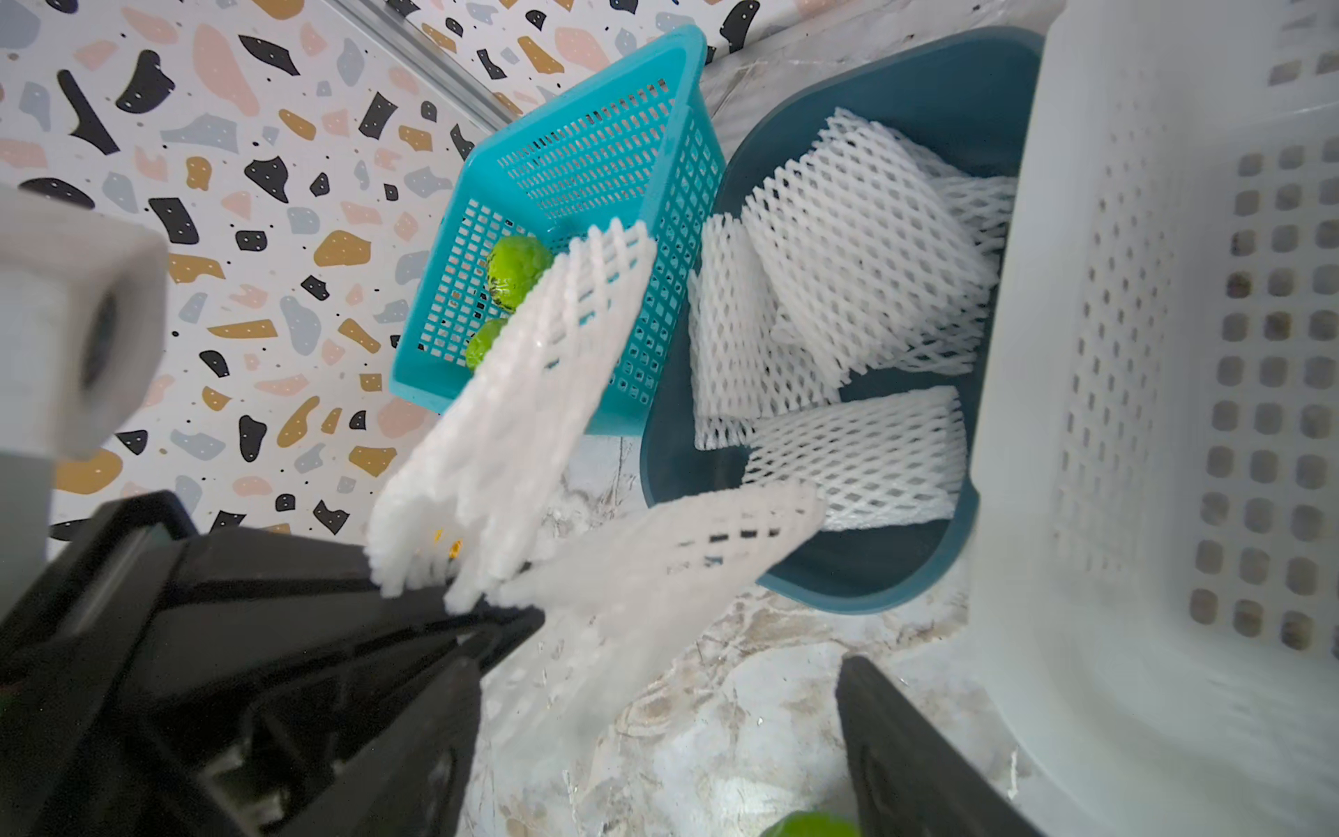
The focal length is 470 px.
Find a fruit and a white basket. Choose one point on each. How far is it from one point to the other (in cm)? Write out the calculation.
Fruit: pixel (518, 259), depth ≈ 45.9 cm
White basket: pixel (1155, 463), depth ≈ 16.7 cm
Difference in the image plane ≈ 35.2 cm
Depth difference = 45.9 − 16.7 = 29.2 cm
Distance = √(difference in the image plane² + depth difference²) = √(35.2² + 29.2²) = 45.7 cm
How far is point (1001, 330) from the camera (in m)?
0.130
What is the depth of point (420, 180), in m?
0.620
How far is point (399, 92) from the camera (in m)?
0.588
